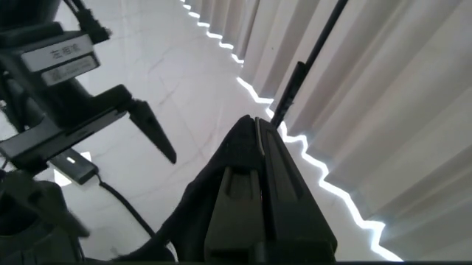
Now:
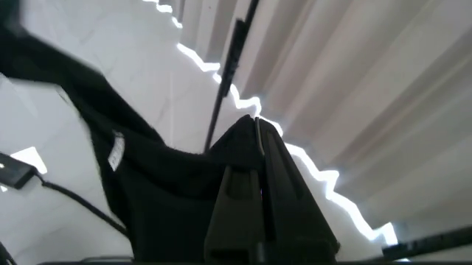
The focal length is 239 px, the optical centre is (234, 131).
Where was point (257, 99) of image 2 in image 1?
[304, 136]
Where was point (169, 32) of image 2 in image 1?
[229, 66]
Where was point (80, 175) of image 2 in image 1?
[131, 181]
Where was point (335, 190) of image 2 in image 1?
[380, 243]
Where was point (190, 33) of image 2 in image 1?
[250, 69]
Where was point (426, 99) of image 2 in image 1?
out of view
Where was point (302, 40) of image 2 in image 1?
[357, 85]
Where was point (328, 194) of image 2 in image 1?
[373, 246]
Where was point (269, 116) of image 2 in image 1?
[316, 155]
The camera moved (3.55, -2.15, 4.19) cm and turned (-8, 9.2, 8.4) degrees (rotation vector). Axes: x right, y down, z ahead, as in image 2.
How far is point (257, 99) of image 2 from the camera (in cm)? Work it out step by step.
Match in image 1: (304, 136)
Lens distortion: small
Without the rotation = (304, 136) rotated by (8, -9.2, -8.4) degrees = (262, 96)
Parallax in x = 262 - 257 = 5 px, too small to triangulate
Depth ≈ 149.4 cm
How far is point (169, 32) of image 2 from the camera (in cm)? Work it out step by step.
Match in image 1: (229, 66)
Lens distortion: small
Without the rotation = (229, 66) rotated by (8, -9.2, -8.4) degrees = (176, 31)
Parallax in x = 176 - 169 = 7 px, too small to triangulate
Depth ≈ 171.4 cm
